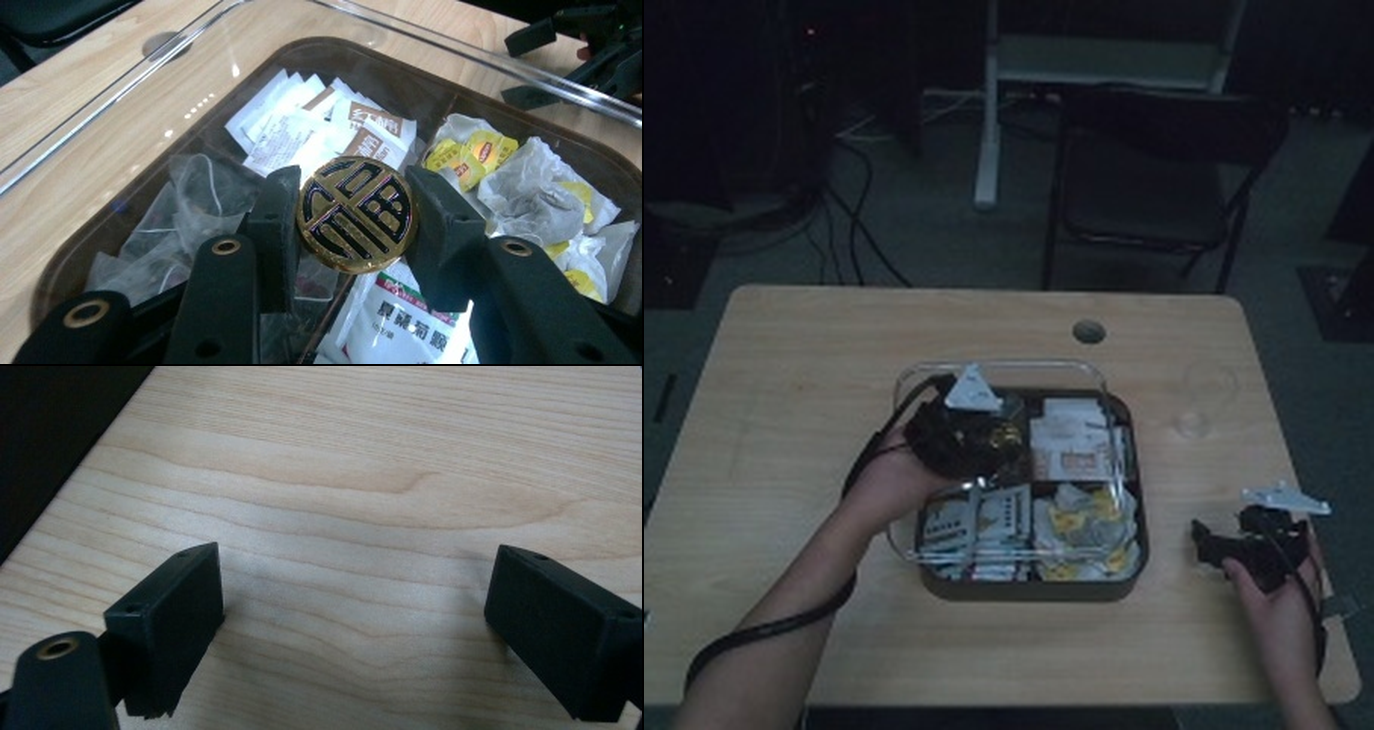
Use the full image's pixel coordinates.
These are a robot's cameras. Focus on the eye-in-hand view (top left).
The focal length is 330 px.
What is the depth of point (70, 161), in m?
0.266
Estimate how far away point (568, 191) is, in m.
0.184
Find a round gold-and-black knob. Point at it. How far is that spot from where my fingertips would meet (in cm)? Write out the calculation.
Where the fingertips would meet: at (348, 204), depth: about 11.4 cm
Round gold-and-black knob: at (357, 212), depth: about 9.3 cm
Ahead = object depth - fingertip depth = 9.3 - 11.4 = -2.1 cm
Right of the fingertips: about 0.0 cm
Down from the fingertips: about 0.1 cm
Straight-line distance = sqrt(ahead^2 + right^2 + down^2) = sqrt((-2.1)^2 + 0.0^2 + 0.1^2) = 2.1 cm
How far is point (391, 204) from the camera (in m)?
0.094
